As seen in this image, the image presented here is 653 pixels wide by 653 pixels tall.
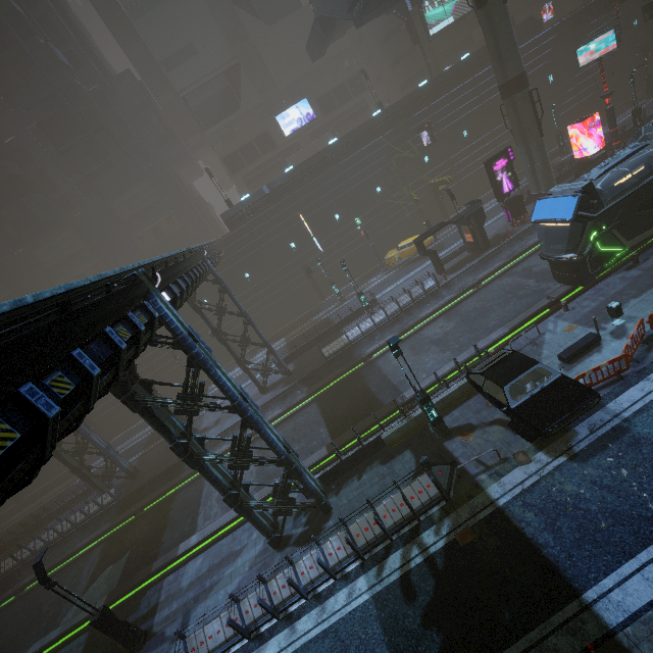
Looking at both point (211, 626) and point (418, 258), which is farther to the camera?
point (418, 258)

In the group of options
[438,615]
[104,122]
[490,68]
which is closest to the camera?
[438,615]

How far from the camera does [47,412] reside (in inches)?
171

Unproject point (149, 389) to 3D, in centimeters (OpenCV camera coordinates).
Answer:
(-642, 228, 1184)

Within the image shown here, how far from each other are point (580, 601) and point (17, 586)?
112 feet

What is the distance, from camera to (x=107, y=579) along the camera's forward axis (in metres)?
19.9

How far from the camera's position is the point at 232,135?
48.1 m

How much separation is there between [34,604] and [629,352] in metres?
36.6

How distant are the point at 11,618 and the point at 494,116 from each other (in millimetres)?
61901

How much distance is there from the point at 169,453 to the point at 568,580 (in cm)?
2708

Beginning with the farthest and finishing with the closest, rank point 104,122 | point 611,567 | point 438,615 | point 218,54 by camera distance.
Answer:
point 218,54, point 104,122, point 438,615, point 611,567

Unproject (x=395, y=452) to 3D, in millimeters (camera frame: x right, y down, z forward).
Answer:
(3118, 5705, 14781)

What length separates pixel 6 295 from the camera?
44812 millimetres

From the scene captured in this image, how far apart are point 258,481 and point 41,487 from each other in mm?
35099

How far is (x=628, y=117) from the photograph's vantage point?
1389 inches

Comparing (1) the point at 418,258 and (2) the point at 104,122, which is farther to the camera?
(2) the point at 104,122

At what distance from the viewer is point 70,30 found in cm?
4078

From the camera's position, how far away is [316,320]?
34.7 meters

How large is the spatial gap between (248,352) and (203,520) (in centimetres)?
2048

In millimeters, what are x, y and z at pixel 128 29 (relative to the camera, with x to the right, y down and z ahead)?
(-25718, -38544, 42312)

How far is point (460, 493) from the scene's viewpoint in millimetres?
11727

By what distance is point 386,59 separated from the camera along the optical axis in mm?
46594

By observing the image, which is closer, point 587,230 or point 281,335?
point 587,230
